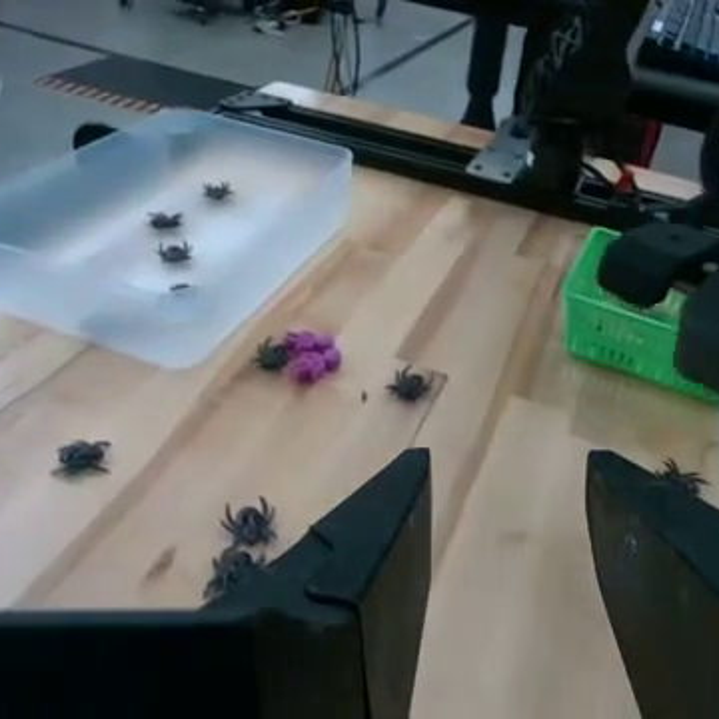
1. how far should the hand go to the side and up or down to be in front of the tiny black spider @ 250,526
That's 11.6 centimetres left and 13.8 centimetres down.
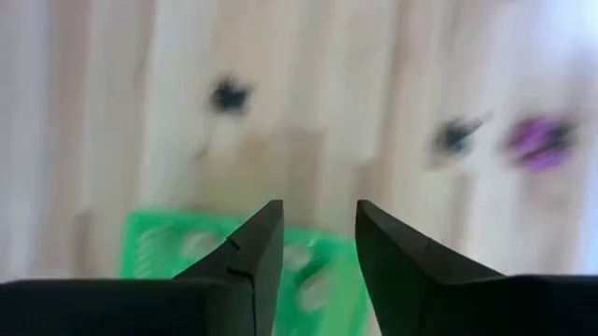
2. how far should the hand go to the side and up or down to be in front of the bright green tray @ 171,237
That's 10.0 centimetres left and 6.9 centimetres down.
